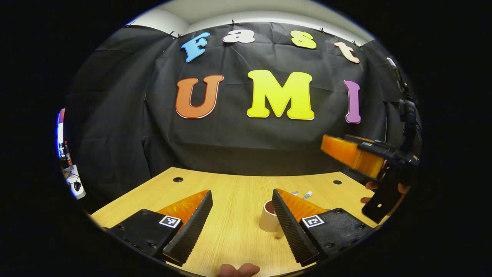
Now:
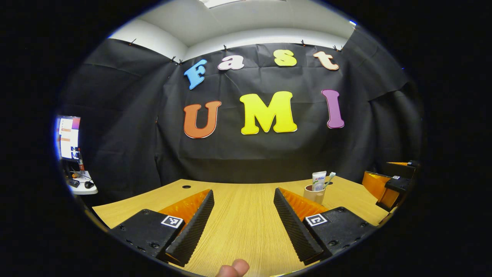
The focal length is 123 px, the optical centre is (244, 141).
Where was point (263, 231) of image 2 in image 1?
hidden
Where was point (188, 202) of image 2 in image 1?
on the gripper
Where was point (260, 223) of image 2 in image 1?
hidden
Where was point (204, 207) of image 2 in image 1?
on the gripper
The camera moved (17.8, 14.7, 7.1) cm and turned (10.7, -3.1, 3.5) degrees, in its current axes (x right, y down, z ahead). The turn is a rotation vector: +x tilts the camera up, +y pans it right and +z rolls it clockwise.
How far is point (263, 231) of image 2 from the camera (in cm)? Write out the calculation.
In image 1: hidden, so can't triangulate
Depth by eye ≈ 24.4 cm
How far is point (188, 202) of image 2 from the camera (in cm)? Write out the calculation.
In image 1: it moves with the camera, so can't triangulate
Depth by eye ≈ 9.5 cm
